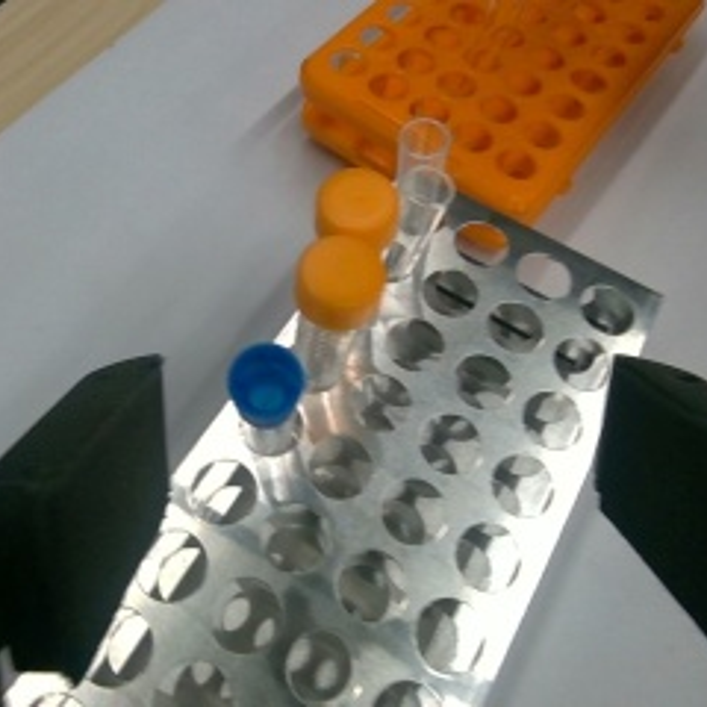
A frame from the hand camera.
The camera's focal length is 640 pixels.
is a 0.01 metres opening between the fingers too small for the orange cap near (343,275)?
Yes
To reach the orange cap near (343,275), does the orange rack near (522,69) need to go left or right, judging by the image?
Left
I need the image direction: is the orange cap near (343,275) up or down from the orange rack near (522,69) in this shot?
Down
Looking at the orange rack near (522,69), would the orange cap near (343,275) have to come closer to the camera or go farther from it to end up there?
Farther
